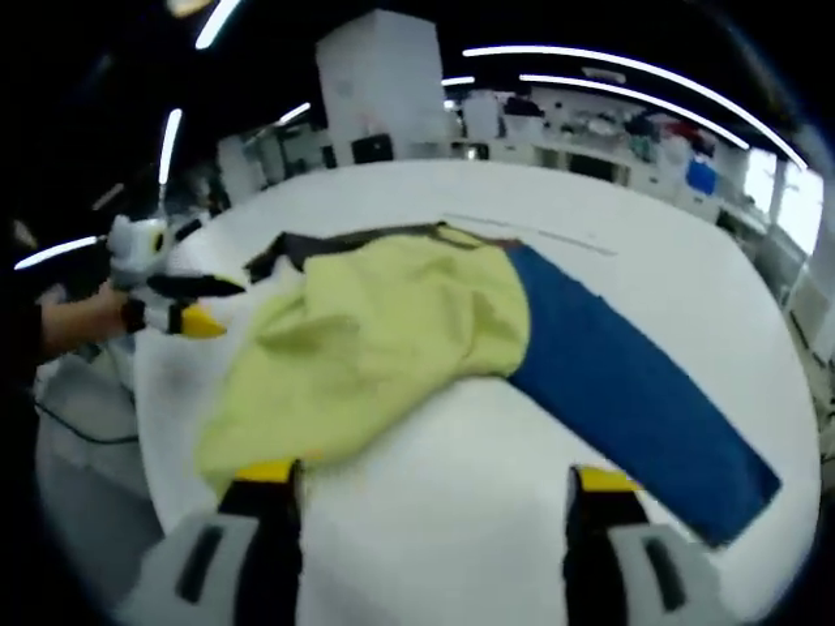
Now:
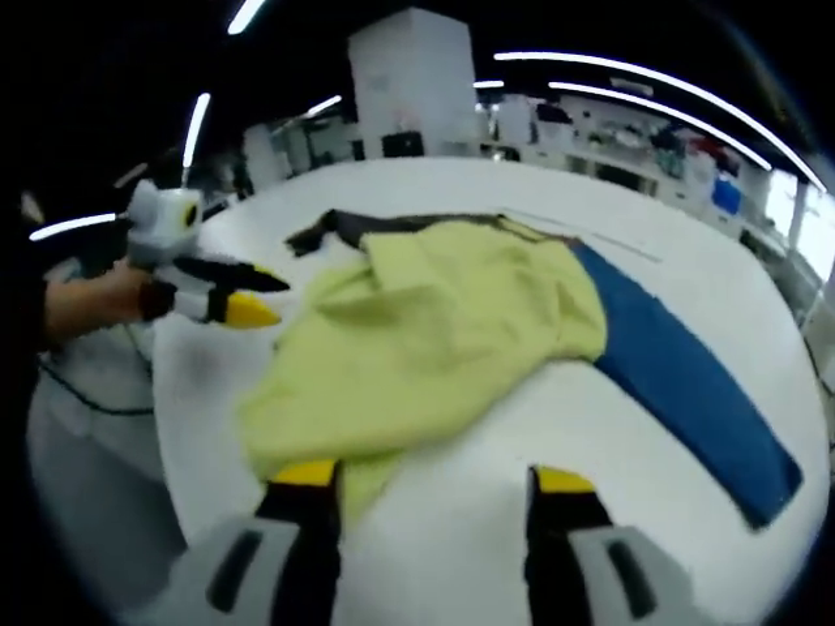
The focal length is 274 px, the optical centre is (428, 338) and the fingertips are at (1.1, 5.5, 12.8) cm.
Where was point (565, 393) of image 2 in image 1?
[468, 412]
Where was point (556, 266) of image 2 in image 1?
[488, 274]
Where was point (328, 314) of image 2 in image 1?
[266, 346]
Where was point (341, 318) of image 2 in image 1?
[276, 348]
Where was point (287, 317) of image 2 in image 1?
[237, 348]
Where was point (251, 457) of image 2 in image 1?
[204, 476]
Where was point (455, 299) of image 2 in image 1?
[375, 321]
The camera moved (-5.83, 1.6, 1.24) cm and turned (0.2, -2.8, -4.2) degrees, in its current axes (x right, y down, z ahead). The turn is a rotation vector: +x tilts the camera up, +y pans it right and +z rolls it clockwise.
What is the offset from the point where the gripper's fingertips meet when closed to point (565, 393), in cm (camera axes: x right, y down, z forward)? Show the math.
In image 1: (468, 412)
Lens distortion: too large to triangulate
Depth ≈ 16.1 cm
Right of the camera ≈ 9.0 cm
Down from the camera ≈ 3.6 cm
From the fingertips = (right, down, depth) − fingertips = (9.0, 3.6, 16.1) − (1.1, 5.5, 12.8) = (7.9, -1.9, 3.3) cm
If I closed now, would that point be between the fingertips? no
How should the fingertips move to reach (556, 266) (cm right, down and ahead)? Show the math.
In image 1: (488, 274)
Lens distortion: too large to triangulate
Depth ≈ 26.6 cm
Right of the camera ≈ 13.8 cm
Down from the camera ≈ -7.8 cm
From the fingertips = (right, down, depth) − fingertips = (13.8, -7.8, 26.6) − (1.1, 5.5, 12.8) = (12.7, -13.3, 13.8) cm
If I closed now, would that point be between the fingertips? no
